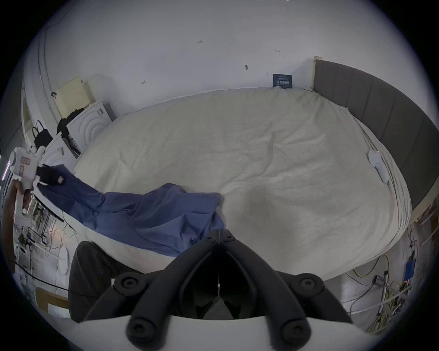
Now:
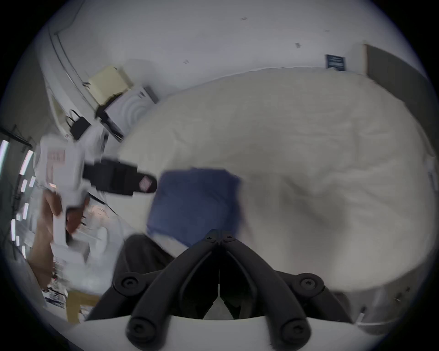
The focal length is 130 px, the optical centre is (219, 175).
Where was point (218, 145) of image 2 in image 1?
[147, 165]
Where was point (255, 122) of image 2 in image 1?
[178, 146]
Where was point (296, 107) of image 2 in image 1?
[216, 129]
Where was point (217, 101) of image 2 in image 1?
[158, 125]
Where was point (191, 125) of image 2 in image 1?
[133, 147]
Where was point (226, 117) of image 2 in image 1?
[160, 141]
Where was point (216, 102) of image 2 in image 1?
[158, 126]
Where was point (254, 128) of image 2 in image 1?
[176, 151]
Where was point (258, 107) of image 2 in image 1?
[186, 132]
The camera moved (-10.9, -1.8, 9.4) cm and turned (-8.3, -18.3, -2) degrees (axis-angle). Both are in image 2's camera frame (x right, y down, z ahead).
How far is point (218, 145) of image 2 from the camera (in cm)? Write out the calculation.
In image 1: (147, 165)
Lens distortion: too large to triangulate
Depth: about 37.8 cm
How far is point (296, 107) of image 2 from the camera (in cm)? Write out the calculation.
In image 1: (216, 129)
Lens distortion: too large to triangulate
Depth: about 34.4 cm
